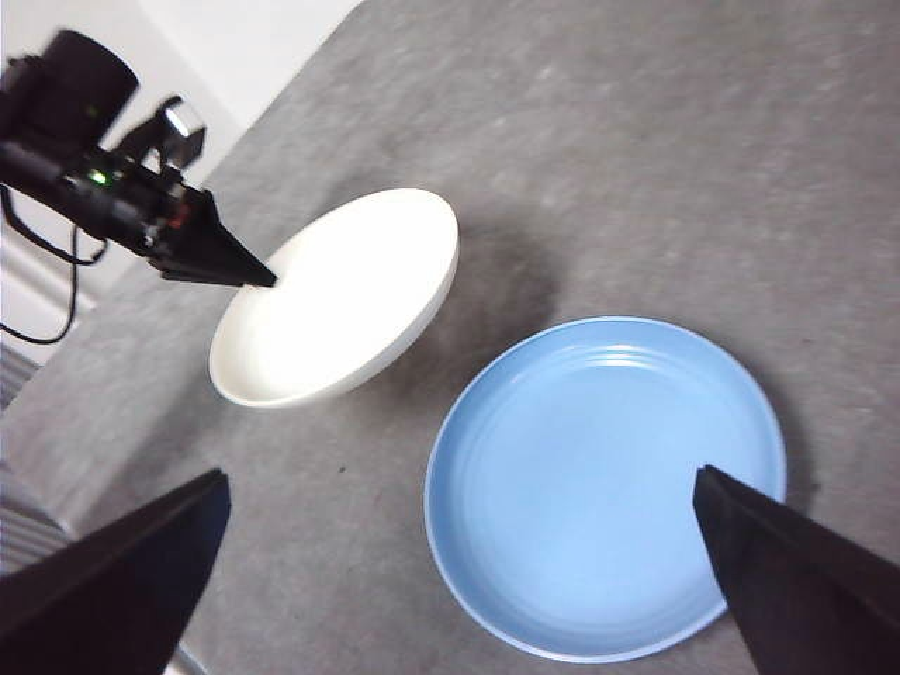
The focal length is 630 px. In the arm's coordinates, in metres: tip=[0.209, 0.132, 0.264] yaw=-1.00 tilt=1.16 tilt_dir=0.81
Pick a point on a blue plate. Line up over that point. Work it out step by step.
Blue plate: at (605, 485)
Spot straight below the gripper: below the image
Gap right in the image: about -0.026 m
Gap up in the image: about 0.115 m
Image right, in the arm's axes = (cos(yaw), sin(yaw)) = (cos(-1.00), sin(-1.00)) = (0.540, -0.841)
Image up, in the arm's axes = (-sin(yaw), cos(yaw)) = (0.841, 0.540)
Move = gap right * image right + gap up * image up = -0.026 * (0.540, -0.841) + 0.115 * (0.841, 0.540) = (0.083, 0.084) m
New position = tip + move = (0.209, 0.132) + (0.083, 0.084) = (0.292, 0.216) m
Length of the move = sqrt(0.083^2 + 0.084^2) = 0.118 m
Already lined up (within 0.02 m)? 0.118 >= 0.02, so no
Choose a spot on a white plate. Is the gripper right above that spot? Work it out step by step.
White plate: at (338, 297)
Spot straight below the gripper: below the image
Gap right in the image: about -0.189 m
Gap up in the image: about 0.277 m
Image right, in the arm's axes = (cos(yaw), sin(yaw)) = (cos(-1.00), sin(-1.00)) = (0.540, -0.841)
Image up, in the arm's axes = (-sin(yaw), cos(yaw)) = (0.841, 0.540)
Move = gap right * image right + gap up * image up = -0.189 * (0.540, -0.841) + 0.277 * (0.841, 0.540) = (0.131, 0.309) m
New position = tip + move = (0.209, 0.132) + (0.131, 0.309) = (0.340, 0.441) m
Length of the move = sqrt(0.131^2 + 0.309^2) = 0.336 m
Lined up (within 0.02 m)? 0.336 >= 0.02, so no
